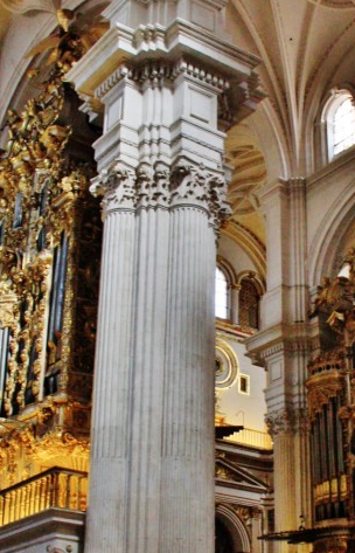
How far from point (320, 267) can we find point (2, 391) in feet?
25.3

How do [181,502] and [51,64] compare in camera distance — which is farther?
[51,64]

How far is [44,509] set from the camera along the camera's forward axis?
46.5 ft

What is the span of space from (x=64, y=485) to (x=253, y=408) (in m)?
14.3

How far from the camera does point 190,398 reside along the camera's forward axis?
44.2ft

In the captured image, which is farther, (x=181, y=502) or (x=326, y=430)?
(x=326, y=430)

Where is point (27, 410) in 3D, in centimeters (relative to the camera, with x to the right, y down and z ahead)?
(-242, 217, 1660)

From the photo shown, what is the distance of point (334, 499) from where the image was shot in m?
18.3

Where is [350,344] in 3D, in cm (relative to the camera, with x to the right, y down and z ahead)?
(330, 129, 1930)

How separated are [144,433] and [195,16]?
21.0ft

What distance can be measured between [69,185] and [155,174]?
339 cm

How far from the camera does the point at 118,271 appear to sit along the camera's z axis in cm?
1439

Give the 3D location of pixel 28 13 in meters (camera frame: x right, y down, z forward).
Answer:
(-3.08, -5.45, 21.95)

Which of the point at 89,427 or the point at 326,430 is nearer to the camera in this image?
the point at 89,427

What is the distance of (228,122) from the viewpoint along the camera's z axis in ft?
51.9

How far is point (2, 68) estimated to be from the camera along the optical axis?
2276 cm

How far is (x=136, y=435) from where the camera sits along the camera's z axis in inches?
523

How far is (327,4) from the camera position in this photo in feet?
72.9

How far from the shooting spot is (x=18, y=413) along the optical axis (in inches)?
670

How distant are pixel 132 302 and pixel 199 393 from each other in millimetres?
1624

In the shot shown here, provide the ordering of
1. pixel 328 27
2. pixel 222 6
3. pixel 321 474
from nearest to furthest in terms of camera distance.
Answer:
pixel 222 6 → pixel 321 474 → pixel 328 27

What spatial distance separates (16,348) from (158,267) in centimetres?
464

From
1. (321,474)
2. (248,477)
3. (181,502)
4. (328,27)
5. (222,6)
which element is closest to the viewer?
(181,502)
